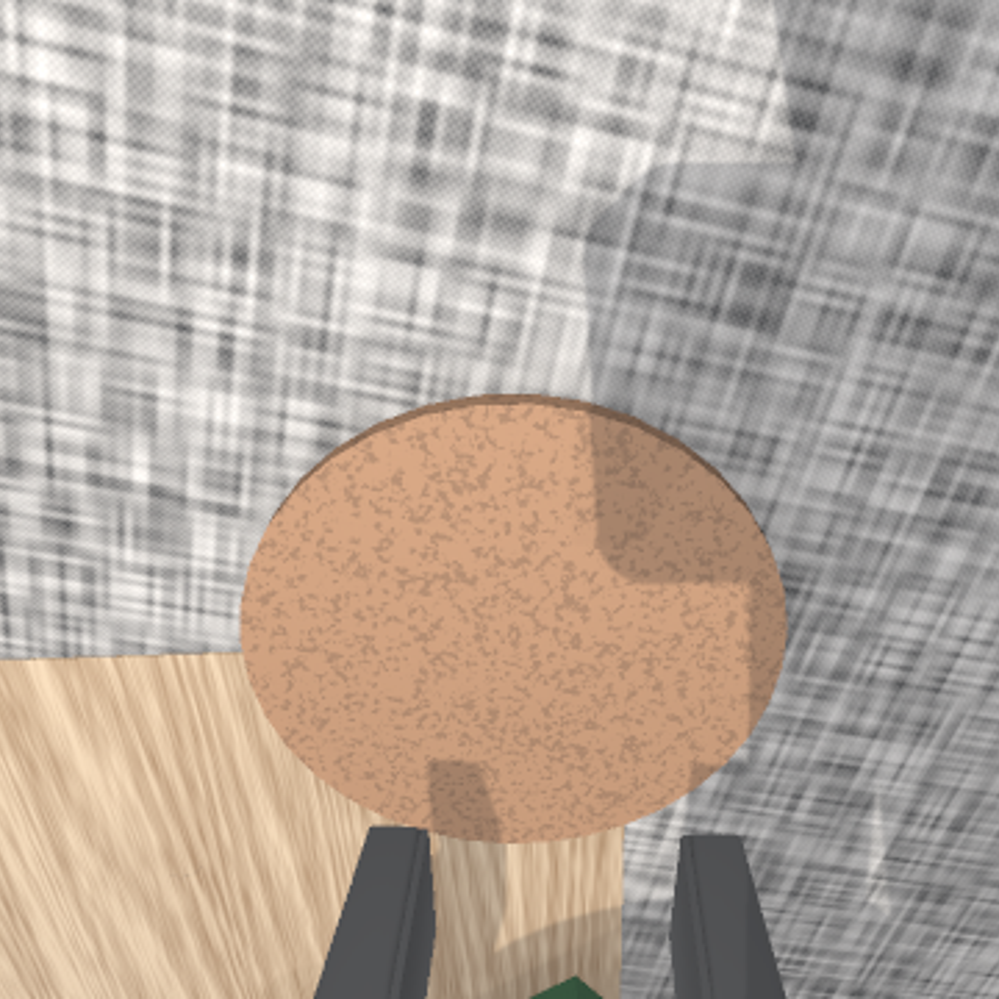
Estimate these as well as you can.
### Which way and how far, horizontally and vertically, to line the fingers up with the point at (689, 240)? A rough figure will do.
About 0.02 m right and 0.08 m up.

### How far away from the fingertips is the coaster at (514, 620)? A rough figure will do.
Something like 0.04 m.

